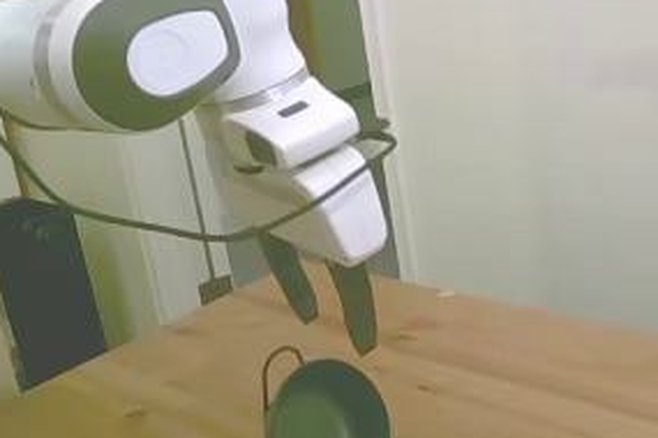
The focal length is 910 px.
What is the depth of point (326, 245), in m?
0.64
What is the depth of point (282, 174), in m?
0.62
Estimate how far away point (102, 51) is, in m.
0.53
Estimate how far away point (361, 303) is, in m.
0.69
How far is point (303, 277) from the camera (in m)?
0.76
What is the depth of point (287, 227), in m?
0.68
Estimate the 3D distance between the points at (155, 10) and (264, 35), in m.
0.09
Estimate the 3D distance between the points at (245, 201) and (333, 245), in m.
0.13
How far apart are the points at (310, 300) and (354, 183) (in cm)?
19.2
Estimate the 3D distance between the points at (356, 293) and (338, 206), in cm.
10.1
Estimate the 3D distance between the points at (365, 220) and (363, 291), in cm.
8.7
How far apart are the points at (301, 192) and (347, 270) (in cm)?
7.1
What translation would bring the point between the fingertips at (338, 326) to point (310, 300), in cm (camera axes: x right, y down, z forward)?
-2.6, -1.6, 2.7
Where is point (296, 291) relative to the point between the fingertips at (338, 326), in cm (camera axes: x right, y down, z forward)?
-3.6, -2.6, 1.7
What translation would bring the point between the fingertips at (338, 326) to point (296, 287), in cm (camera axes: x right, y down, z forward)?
-3.6, -3.0, 1.6
